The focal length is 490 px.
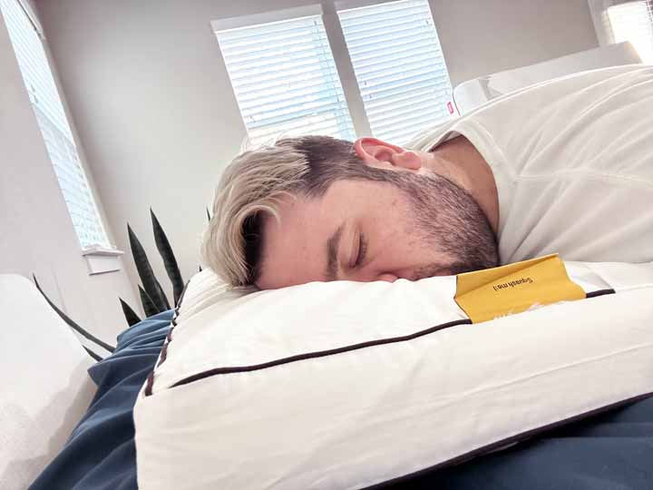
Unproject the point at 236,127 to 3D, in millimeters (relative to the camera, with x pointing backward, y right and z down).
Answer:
(-3771, -698, -908)

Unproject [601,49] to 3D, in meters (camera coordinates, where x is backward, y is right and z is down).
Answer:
(-3.32, 1.87, -1.33)

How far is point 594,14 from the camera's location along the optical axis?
4.68 m

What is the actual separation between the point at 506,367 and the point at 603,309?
0.13 meters

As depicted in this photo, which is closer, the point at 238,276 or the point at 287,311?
the point at 287,311

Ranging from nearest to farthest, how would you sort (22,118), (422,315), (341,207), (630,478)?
(630,478) < (422,315) < (341,207) < (22,118)

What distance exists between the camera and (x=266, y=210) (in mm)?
939

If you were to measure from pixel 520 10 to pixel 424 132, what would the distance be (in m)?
3.97

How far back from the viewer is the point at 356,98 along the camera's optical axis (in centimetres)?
411

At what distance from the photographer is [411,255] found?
2.81 ft

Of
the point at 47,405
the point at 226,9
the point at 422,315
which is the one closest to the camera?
the point at 422,315

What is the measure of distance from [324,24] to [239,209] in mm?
3555

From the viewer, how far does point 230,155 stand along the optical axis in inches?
148

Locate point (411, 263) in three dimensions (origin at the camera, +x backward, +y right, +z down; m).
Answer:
(-0.85, 0.15, 0.03)

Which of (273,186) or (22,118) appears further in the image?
(22,118)

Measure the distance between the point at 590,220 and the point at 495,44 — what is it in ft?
14.0

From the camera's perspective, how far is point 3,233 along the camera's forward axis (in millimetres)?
1407

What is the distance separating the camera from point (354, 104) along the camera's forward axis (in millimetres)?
4102

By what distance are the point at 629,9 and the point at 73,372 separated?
224 inches

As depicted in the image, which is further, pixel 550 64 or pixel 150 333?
pixel 550 64

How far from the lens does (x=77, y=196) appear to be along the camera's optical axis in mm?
2850

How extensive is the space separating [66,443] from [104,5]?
3719mm

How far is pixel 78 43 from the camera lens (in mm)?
3498
